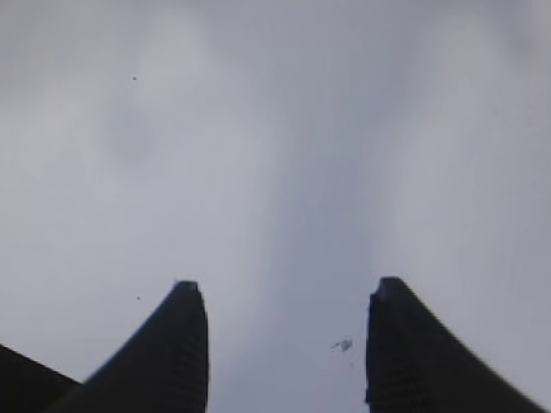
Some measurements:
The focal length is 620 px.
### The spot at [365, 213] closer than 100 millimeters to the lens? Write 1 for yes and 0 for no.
0

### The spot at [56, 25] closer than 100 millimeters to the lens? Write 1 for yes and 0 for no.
0

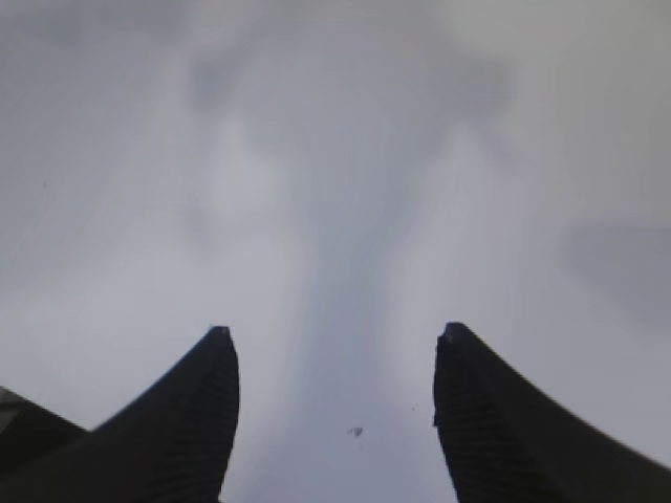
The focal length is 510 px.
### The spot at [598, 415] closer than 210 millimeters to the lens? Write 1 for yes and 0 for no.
0

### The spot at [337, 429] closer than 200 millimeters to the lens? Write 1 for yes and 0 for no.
0

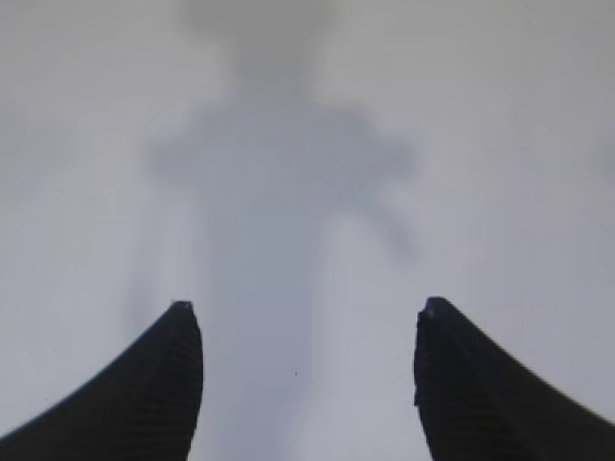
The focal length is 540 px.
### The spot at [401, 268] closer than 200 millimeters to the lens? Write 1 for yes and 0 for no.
0

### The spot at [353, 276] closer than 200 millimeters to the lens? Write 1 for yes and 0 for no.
0

